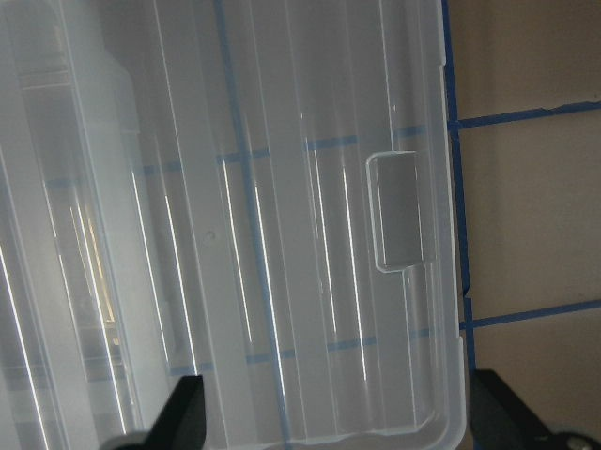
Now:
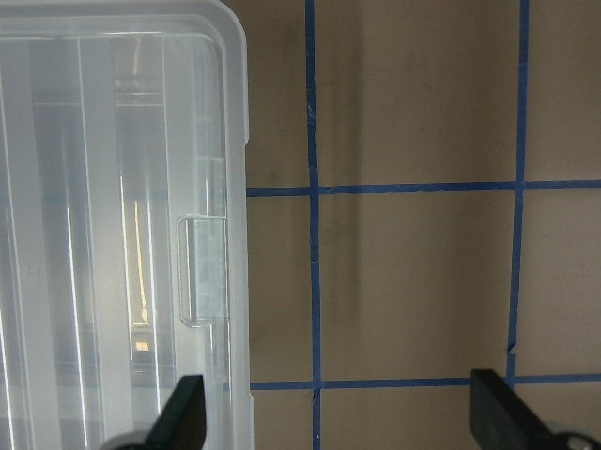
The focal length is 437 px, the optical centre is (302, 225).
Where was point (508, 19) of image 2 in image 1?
out of view
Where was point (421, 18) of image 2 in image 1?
out of view
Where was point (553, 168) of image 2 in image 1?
[486, 103]
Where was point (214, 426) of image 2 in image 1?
hidden
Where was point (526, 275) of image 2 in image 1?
[472, 216]
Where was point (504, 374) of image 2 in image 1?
[463, 319]
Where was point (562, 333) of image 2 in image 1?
[515, 270]
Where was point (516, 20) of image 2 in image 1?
out of view
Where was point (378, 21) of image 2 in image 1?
out of view
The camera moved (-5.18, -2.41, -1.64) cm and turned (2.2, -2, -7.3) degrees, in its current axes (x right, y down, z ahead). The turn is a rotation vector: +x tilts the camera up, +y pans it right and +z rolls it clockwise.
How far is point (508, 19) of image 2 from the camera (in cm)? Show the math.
Same point in image 1: out of view, so can't triangulate
Depth by eye ≈ 47.8 cm
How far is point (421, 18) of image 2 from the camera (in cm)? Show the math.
Same point in image 1: out of view, so can't triangulate
Depth by eye ≈ 47.8 cm
